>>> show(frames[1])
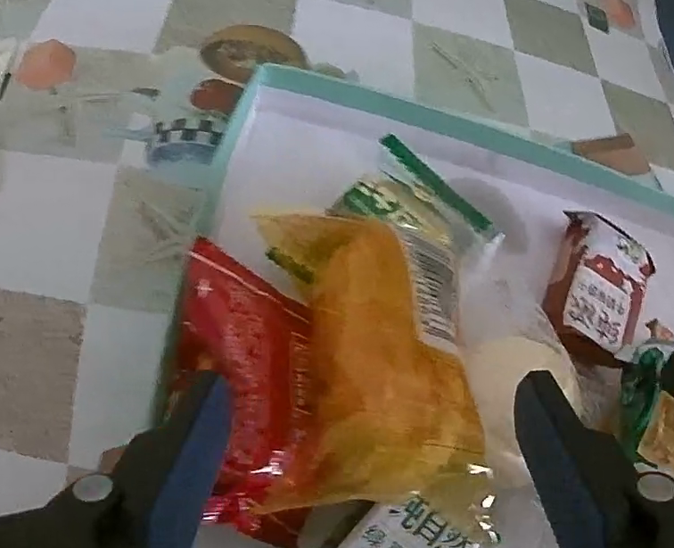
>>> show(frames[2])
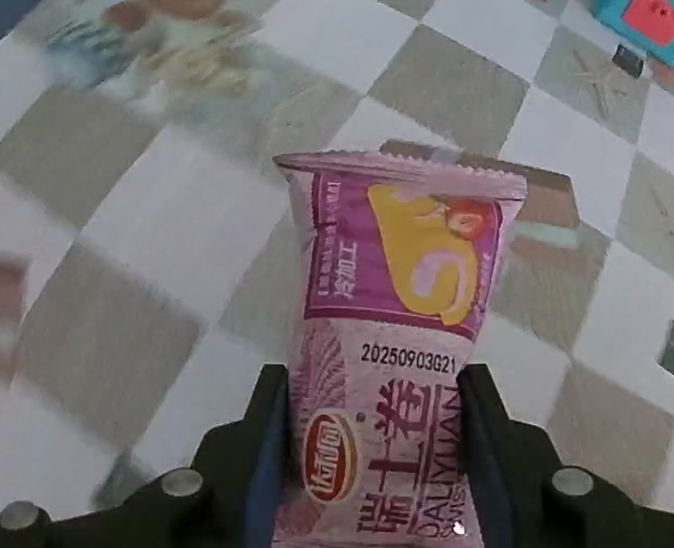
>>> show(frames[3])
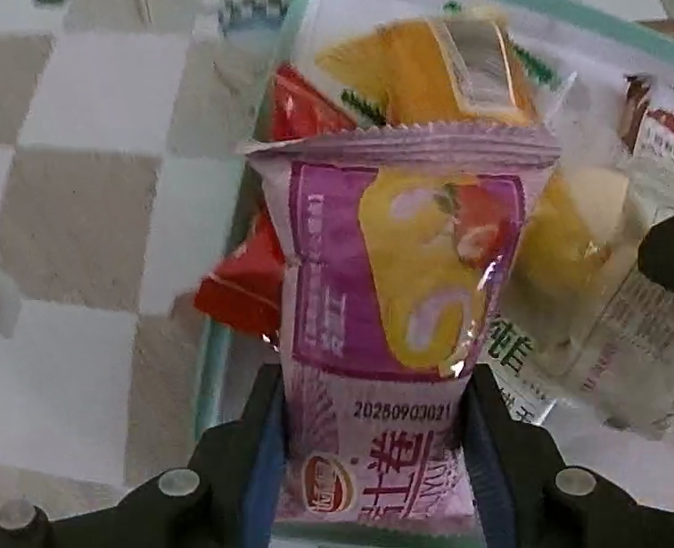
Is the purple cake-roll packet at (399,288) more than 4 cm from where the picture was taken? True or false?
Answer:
True.
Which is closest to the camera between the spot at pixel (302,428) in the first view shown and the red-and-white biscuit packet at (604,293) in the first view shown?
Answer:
Should be the spot at pixel (302,428) in the first view shown.
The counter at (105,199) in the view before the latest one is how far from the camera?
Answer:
It's roughly 21.1 cm from the lens.
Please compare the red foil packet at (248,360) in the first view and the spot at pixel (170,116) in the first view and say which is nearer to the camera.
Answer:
Pretty sure it's the red foil packet at (248,360) in the first view.
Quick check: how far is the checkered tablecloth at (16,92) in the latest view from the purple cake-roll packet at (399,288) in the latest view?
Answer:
The distance is about 20.3 cm.
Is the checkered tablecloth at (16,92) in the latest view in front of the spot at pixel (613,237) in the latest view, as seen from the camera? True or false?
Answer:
False.
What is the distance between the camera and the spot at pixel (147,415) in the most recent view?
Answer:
Its depth is about 17.6 cm.
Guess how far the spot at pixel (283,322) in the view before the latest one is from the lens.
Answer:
Around 20.5 cm.
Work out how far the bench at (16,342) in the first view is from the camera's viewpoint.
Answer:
About 18.3 cm.
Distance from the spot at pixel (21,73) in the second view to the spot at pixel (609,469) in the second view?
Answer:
32.6 cm or so.
